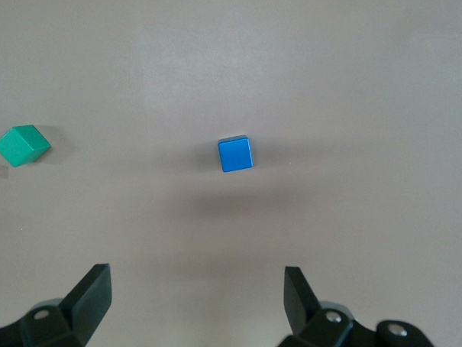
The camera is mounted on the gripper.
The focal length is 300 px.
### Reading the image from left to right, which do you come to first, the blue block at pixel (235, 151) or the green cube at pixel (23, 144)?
The green cube

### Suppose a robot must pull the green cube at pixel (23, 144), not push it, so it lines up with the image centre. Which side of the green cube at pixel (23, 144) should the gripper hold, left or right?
Right

